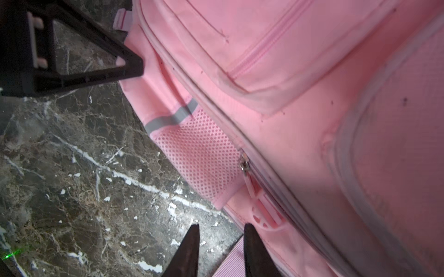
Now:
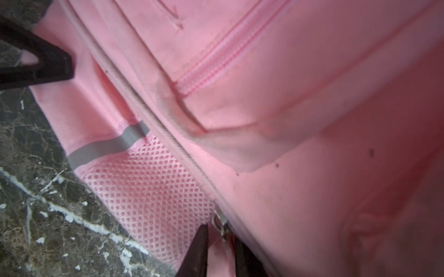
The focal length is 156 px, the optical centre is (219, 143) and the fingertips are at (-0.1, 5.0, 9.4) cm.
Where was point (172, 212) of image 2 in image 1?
[211, 165]
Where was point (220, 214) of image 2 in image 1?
[245, 156]
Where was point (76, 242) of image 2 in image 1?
[134, 199]
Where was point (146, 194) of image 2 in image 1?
[193, 152]
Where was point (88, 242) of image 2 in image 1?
[143, 199]
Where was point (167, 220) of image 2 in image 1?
[208, 170]
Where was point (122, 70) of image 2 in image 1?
[183, 68]
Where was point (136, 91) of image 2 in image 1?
[193, 80]
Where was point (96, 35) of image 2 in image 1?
[167, 46]
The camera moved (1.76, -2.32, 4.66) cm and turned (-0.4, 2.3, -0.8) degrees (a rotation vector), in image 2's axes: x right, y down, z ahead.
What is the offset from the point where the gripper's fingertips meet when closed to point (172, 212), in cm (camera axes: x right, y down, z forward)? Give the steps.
In image 1: (211, 165)
Lens distortion: small
Without the rotation = (211, 165) rotated by (0.4, -2.3, 0.8) degrees = (204, 164)
Parallax in y = 164 - 212 = -48 px
Pixels from centre = 164 - 143 = 21 px
Depth = (focal length · move down - pixels from centre · move ahead) / parallax = (156 · (-2.32) - 21 · 4.66) / (-48) = (-361.92 - 97.86) / (-48) = -459.78 / (-48) = 9.6 cm
Right of the camera ≈ -2.9 cm
Down from the camera ≈ 4.0 cm
Offset = (right, down, depth) - fingertips = (-2.9, 4.0, 9.6) - (-0.1, 5.0, 9.4) = (-2.8, -1.0, 0.2) cm
If I closed now, would that point be between the fingertips? maybe
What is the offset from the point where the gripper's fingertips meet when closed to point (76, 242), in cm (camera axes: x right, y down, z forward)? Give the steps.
In image 1: (134, 199)
Lens distortion: small
Without the rotation = (134, 199) rotated by (0.4, -2.3, 0.8) degrees = (125, 198)
Parallax in x = 125 - 76 = 49 px
Pixels from centre = 125 - 219 = -94 px
Depth = (focal length · move right - pixels from centre · move ahead) / parallax = (156 · 1.76 - (-94) · 4.66) / 49 = (274.56 - (-438.04)) / 49 = 712.6 / 49 = 14.5 cm
Right of the camera ≈ -13.4 cm
Down from the camera ≈ 8.6 cm
Offset = (right, down, depth) - fingertips = (-13.4, 8.6, 14.5) - (-0.1, 5.0, 9.4) = (-13.3, 3.6, 5.1) cm
If I closed now, would that point be between the fingertips? no
